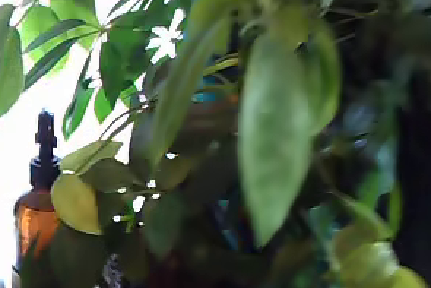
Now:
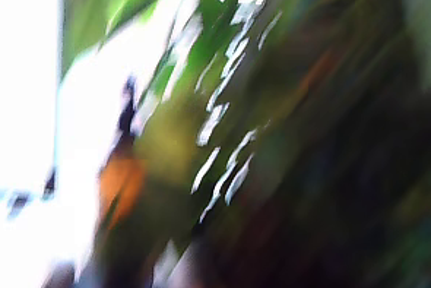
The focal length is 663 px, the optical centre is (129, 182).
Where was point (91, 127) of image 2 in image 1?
[12, 162]
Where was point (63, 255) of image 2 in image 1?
out of view
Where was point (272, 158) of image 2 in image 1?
[168, 217]
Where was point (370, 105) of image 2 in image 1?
hidden
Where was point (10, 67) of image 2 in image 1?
out of view
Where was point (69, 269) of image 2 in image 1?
out of view
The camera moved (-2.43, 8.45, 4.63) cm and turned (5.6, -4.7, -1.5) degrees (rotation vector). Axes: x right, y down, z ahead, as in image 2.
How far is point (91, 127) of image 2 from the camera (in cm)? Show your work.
In image 1: (12, 162)
Lens distortion: small
Without the rotation = (12, 162) rotated by (-5.6, 4.7, 1.5) degrees = (67, 224)
Disparity in y = 224 − 127 = 97 px
Pixels from centre = 224 − 182 = 42 px
Depth = (focal length × move down − pixels from centre × move ahead) ÷ disparity = (663 × 8.45 − 42 × 4.63) ÷ 97 = (5602.35 − 194.46) ÷ 97 = 5407.89 ÷ 97 = 55.8 cm
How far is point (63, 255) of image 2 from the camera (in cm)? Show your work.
In image 1: out of view, so can't triangulate
Depth by eye ≈ 55.4 cm
